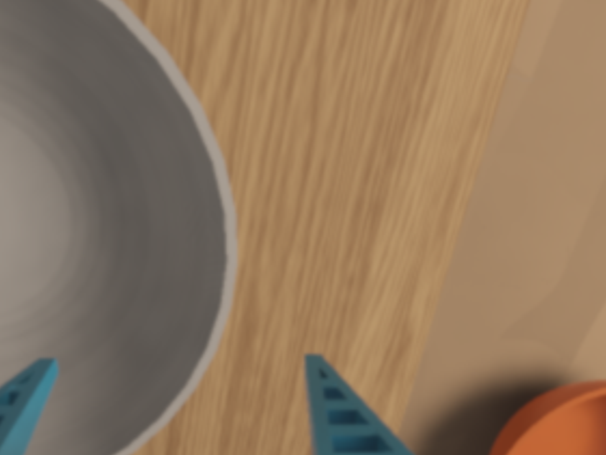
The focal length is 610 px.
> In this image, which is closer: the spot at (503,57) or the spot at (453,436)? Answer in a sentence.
In this photo, of the spot at (503,57) and the spot at (453,436), the one closer to the camera is the spot at (503,57).
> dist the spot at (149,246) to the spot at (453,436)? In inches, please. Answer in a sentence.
Going straight from the spot at (149,246) to the spot at (453,436) covers 6.8 inches.
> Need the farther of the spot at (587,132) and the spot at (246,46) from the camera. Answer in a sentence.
Ranking the spot at (587,132) and the spot at (246,46) by depth, the farther comes out as the spot at (587,132).
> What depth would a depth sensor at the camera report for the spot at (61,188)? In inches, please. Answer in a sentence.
Seen from the camera, the spot at (61,188) lies at a depth of 7.8 inches.
